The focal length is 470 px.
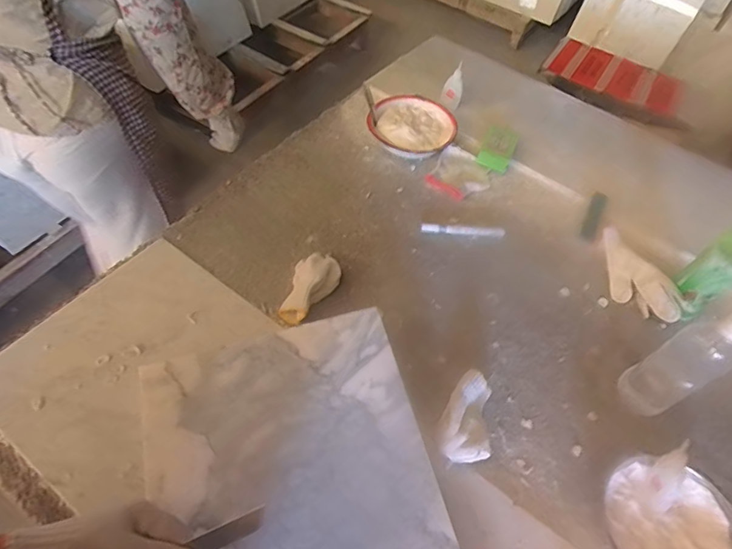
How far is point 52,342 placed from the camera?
23.45 inches

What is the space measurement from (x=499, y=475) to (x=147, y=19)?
838 millimetres

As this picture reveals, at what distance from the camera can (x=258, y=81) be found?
1.89m

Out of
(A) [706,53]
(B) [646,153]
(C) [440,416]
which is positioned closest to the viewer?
(C) [440,416]

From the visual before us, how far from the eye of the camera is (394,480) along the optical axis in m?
0.51

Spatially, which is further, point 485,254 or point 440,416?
point 485,254

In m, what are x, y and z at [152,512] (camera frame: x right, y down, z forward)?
(-0.189, 0.210, 0.414)

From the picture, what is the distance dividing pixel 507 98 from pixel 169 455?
2.981 feet

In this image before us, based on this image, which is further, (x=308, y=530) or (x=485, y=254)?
(x=485, y=254)

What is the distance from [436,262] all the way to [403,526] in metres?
0.39

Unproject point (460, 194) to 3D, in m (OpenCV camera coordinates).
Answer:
(0.169, -0.142, 0.835)

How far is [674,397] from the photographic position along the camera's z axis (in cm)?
58.6

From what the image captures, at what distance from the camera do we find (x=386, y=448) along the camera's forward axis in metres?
0.53

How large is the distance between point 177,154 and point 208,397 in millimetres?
1533

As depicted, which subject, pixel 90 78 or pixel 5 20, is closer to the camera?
pixel 5 20

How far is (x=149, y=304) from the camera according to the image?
0.64 metres

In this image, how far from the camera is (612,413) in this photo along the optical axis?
2.066 ft

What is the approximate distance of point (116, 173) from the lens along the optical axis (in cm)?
85.8

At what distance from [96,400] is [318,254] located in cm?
34.4

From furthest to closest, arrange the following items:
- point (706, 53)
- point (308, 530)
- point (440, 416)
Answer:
point (706, 53), point (440, 416), point (308, 530)

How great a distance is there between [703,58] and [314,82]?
5.921ft

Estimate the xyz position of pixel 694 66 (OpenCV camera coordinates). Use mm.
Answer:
(1541, -976, 2200)

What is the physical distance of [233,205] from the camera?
2.503 ft
